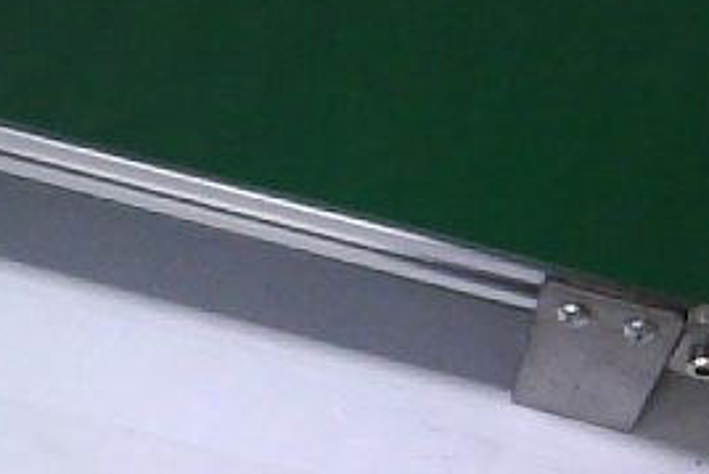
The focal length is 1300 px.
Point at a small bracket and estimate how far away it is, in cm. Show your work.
Location: (599, 350)
Endpoints: (530, 338), (660, 373)
Apparent size = sqrt((660 - 530)^2 + (373 - 338)^2) = 135 px
Real size: about 3.3 cm
Distance = focal length * real size / apparent size = 1300 * 3.3 / 135 = 31.8 cm
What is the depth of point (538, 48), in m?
0.32
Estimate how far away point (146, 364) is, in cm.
35.6
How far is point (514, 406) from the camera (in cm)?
35.6
